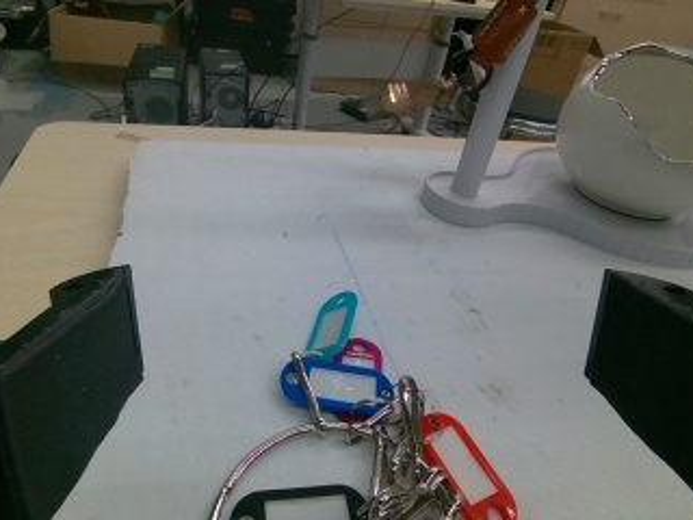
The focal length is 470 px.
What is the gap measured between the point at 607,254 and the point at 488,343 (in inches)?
6.08

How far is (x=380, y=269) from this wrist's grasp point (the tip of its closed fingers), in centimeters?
17.1

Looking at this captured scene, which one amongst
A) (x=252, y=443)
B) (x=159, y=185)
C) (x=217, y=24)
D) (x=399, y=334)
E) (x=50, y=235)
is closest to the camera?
(x=252, y=443)

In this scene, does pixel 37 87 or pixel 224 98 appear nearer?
pixel 224 98

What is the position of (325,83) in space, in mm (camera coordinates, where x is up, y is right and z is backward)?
(913, -110, -2427)

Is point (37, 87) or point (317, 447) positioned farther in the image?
point (37, 87)

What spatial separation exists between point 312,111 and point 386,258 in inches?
83.65

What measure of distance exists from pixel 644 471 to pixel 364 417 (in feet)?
0.39

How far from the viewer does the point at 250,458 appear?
6.75 inches

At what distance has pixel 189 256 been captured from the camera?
0.26 metres

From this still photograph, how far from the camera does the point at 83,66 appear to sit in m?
2.14

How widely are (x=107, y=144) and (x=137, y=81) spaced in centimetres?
108.8

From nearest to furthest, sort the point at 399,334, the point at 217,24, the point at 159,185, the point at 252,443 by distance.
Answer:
the point at 252,443, the point at 399,334, the point at 159,185, the point at 217,24

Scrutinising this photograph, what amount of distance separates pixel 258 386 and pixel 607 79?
35.1cm

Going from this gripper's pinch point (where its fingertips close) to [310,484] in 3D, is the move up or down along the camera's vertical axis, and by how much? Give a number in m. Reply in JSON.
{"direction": "down", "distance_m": 0.074}

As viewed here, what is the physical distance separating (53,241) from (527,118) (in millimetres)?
1234

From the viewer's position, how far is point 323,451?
0.594 feet

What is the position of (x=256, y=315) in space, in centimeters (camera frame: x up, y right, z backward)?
(-2.8, -4.6, -23.5)

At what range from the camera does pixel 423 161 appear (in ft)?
1.39

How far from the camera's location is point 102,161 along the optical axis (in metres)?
0.37

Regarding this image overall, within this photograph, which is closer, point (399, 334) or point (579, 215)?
point (399, 334)

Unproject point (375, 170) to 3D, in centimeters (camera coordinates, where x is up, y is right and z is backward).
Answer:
(7.4, 2.3, -39.3)

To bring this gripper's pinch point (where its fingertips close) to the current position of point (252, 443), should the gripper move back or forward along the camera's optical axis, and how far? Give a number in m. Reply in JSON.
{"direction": "forward", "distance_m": 0.065}

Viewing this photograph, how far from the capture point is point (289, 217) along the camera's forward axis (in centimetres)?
31.1

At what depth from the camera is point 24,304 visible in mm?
237

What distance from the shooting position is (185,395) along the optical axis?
19.0cm

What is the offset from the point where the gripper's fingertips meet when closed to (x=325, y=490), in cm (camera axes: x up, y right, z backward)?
(-7.5, -1.0, -5.4)
